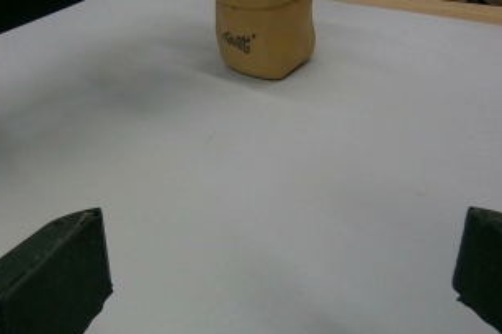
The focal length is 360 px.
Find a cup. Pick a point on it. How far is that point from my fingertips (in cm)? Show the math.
Where the fingertips would meet: pixel (276, 216), depth: about 11.2 cm
Cup: pixel (267, 38), depth: about 26.9 cm
Ahead = object depth - fingertip depth = 26.9 - 11.2 = 15.7 cm
Right of the fingertips: about 0.6 cm
Down from the fingertips: about -12.6 cm
Straight-line distance = sqrt(ahead^2 + right^2 + down^2) = sqrt(15.7^2 + 0.6^2 + (-12.6)^2) = 20.1 cm
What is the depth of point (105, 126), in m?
0.284
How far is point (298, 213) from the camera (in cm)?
19.1
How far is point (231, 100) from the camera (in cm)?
28.3
